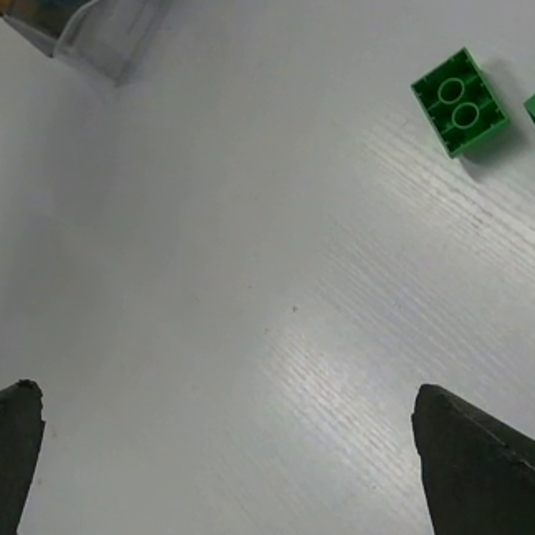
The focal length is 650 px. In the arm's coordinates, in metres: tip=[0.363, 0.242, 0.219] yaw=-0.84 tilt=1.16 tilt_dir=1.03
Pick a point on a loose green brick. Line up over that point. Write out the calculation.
Loose green brick: at (459, 103)
Where the gripper would land: (481, 423)
Error right in the picture: about 0.006 m (measured parallel to the ground, though from here the point appears left of the landing spot)
Error up in the picture: about 0.155 m
Picture right, in the arm's axes = (cos(yaw), sin(yaw)) = (cos(-0.84), sin(-0.84)) = (0.667, -0.745)
Picture up, in the arm's axes = (-sin(yaw), cos(yaw)) = (0.745, 0.667)
Move = error right * picture right + error up * picture up = 0.006 * (0.667, -0.745) + 0.155 * (0.745, 0.667) = (0.119, 0.099) m
Goal = tip + move = (0.363, 0.242) + (0.119, 0.099) = (0.482, 0.341) m
Distance to move = sqrt(0.119^2 + 0.099^2) = 0.155 m
Lined up already (within 0.02 m)? 0.155 >= 0.02, so no
